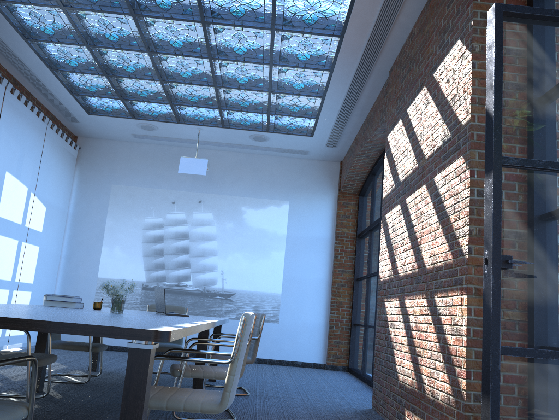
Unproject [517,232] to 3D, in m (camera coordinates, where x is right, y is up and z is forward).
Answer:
(1.05, -0.01, 2.14)

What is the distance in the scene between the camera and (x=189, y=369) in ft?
13.5

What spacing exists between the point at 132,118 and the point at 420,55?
17.4 feet

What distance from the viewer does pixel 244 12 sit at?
201 inches

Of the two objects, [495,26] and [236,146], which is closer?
[495,26]

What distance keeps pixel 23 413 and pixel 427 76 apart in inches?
158

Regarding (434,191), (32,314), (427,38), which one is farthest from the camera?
(427,38)

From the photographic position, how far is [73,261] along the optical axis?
9.10 m

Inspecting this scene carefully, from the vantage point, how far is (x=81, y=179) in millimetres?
9375

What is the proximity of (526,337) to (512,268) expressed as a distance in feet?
0.98

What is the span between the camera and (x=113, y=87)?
7169 millimetres

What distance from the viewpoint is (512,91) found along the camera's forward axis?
2.25 m

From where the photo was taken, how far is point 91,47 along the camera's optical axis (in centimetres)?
611

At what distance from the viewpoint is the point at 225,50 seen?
232 inches

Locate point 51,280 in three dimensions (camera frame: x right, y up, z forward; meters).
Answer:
(-4.13, -0.92, 8.76)

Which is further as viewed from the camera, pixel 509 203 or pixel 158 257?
pixel 158 257

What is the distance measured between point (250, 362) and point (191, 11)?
3871 mm

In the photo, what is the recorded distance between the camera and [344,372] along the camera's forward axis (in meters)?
8.69

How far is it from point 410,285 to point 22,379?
4165 mm

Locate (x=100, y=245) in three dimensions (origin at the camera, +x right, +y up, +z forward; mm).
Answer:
(-3392, -302, 9178)

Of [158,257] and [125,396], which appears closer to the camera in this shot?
[125,396]

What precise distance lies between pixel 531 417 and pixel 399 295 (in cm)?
265

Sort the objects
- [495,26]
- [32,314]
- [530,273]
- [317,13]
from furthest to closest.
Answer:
1. [317,13]
2. [32,314]
3. [495,26]
4. [530,273]
